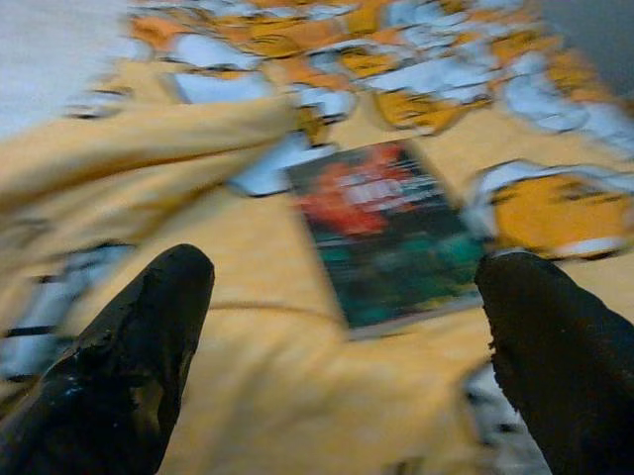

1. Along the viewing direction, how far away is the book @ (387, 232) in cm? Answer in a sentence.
I'd estimate 33.8 centimeters.
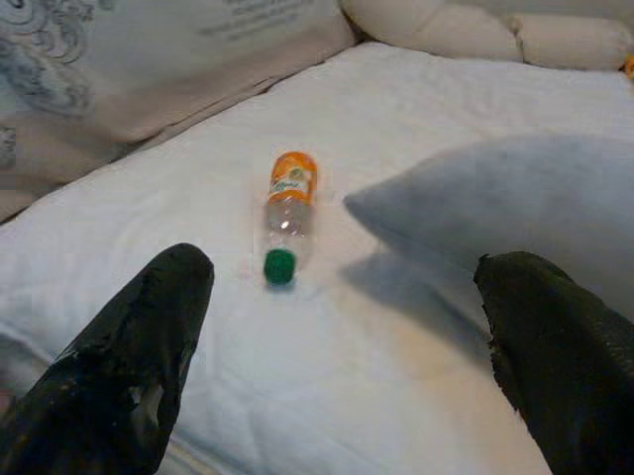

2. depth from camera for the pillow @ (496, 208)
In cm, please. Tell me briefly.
Around 28.1 centimeters.
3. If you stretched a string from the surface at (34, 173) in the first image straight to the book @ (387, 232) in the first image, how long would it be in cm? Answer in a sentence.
They're about 26.5 centimeters apart.
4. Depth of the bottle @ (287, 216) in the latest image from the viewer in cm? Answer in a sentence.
The depth is 42.6 centimeters.
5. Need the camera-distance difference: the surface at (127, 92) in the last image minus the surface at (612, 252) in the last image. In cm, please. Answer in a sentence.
The surface at (127, 92) in the last image sits 37.0 centimeters further back.
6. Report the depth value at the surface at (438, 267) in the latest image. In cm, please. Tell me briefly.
31.2 centimeters.
